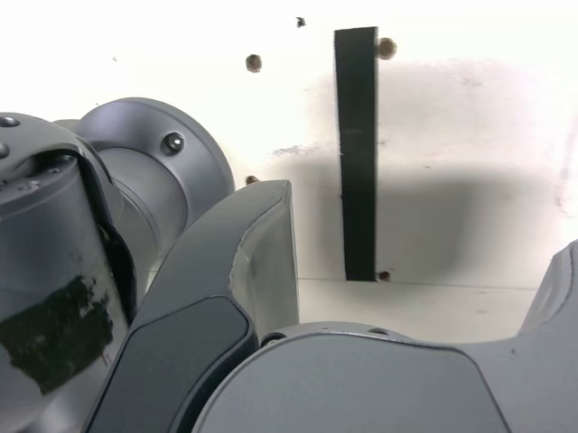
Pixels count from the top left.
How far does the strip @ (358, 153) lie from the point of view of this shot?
The camera is 0.19 meters from the strip @ (358, 153).
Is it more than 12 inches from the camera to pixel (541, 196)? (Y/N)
N
